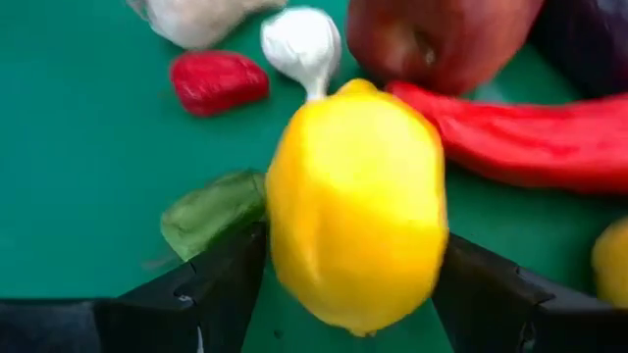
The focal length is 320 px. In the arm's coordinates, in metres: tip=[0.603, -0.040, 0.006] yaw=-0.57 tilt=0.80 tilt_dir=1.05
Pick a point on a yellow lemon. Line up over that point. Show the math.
Yellow lemon: at (355, 200)
Where the gripper would land: (346, 235)
Gap right in the image ≈ 0.002 m
Gap up in the image ≈ -0.001 m
Image right, in the arm's axes = (cos(yaw), sin(yaw)) = (cos(-0.57), sin(-0.57)) = (0.842, -0.540)
Image up, in the arm's axes = (-sin(yaw), cos(yaw)) = (0.540, 0.842)
Move = gap right * image right + gap up * image up = 0.002 * (0.842, -0.540) + (-0.001) * (0.540, 0.842) = (0.001, -0.002) m
Goal = tip + move = (0.603, -0.040) + (0.001, -0.002) = (0.604, -0.042) m
Length of the move = sqrt(0.001^2 + (-0.002)^2) = 0.002 m
Lined up before the move (within 0.02 m)? 0.002 < 0.02, so yes
